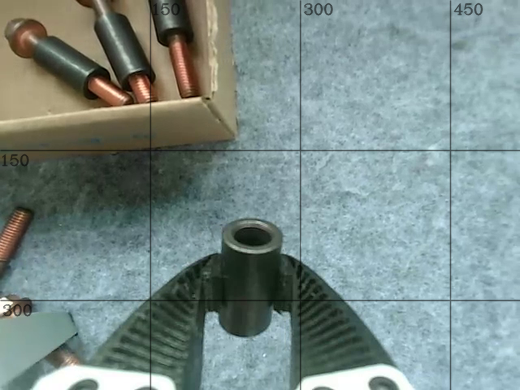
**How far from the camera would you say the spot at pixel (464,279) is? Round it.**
The depth is 0.16 m.

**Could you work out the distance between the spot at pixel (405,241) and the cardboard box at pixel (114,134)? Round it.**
Roughly 0.14 m.

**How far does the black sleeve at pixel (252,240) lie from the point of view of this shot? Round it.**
That's 0.11 m.

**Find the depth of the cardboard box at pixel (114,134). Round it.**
I'd say 0.16 m.

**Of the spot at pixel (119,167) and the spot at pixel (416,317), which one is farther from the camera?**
The spot at pixel (119,167).

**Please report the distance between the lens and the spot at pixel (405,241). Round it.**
It's 0.17 m away.

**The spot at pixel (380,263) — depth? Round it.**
The depth is 0.17 m.

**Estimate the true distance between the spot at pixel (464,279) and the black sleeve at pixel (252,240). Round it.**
Straight line: 0.11 m.

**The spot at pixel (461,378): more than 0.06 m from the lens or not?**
yes

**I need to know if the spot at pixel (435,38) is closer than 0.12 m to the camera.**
no

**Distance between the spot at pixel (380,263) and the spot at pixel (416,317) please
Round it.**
The distance is about 0.03 m.

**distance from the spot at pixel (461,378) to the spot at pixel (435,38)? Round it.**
They're about 0.16 m apart.

